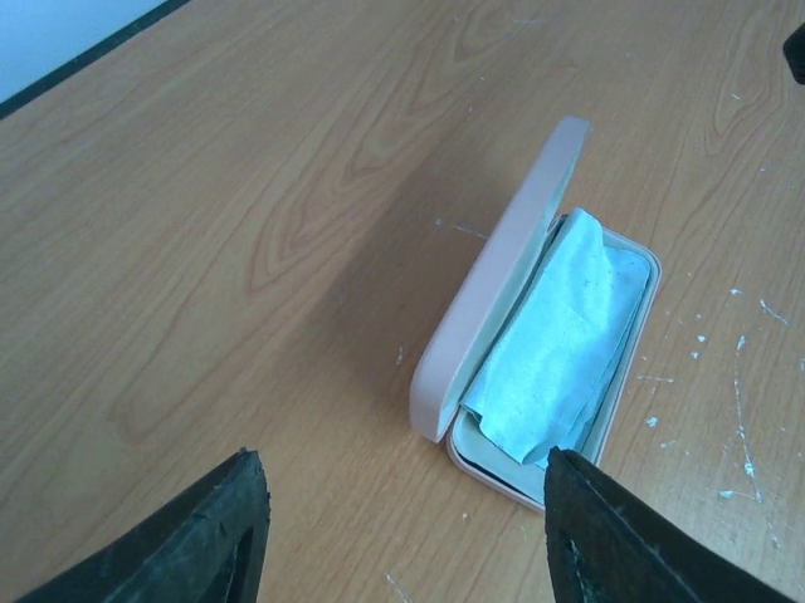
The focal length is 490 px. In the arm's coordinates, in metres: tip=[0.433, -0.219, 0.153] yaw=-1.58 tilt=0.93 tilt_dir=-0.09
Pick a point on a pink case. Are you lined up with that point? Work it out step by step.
Pink case: pixel (457, 351)
Going straight down, the gripper lands at: (372, 531)
Gap right in the picture ~ 0.025 m
Gap up in the picture ~ 0.054 m
Picture right, in the arm's axes = (cos(yaw), sin(yaw)) = (cos(-1.58), sin(-1.58)) = (-0.009, -1.000)
Picture up, in the arm's axes = (-sin(yaw), cos(yaw)) = (1.000, -0.009)
Move = gap right * picture right + gap up * picture up = 0.025 * (-0.009, -1.000) + 0.054 * (1.000, -0.009) = (0.054, -0.025) m
Goal = tip + move = (0.433, -0.219) + (0.054, -0.025) = (0.487, -0.244) m
Distance to move = sqrt(0.054**2 + (-0.025)**2) = 0.060 m
Lined up (within 0.02 m)? 0.060 >= 0.02, so no
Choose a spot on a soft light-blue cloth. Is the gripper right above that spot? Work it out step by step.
Soft light-blue cloth: pixel (535, 395)
Going straight down, the gripper lands at: (372, 531)
Gap right in the picture ~ 0.080 m
Gap up in the picture ~ 0.064 m
Picture right, in the arm's axes = (cos(yaw), sin(yaw)) = (cos(-1.58), sin(-1.58)) = (-0.009, -1.000)
Picture up, in the arm's axes = (-sin(yaw), cos(yaw)) = (1.000, -0.009)
Move = gap right * picture right + gap up * picture up = 0.080 * (-0.009, -1.000) + 0.064 * (1.000, -0.009) = (0.063, -0.081) m
Goal = tip + move = (0.433, -0.219) + (0.063, -0.081) = (0.496, -0.300) m
Distance to move = sqrt(0.063**2 + (-0.081)**2) = 0.103 m
Lined up (within 0.02 m)? 0.103 >= 0.02, so no
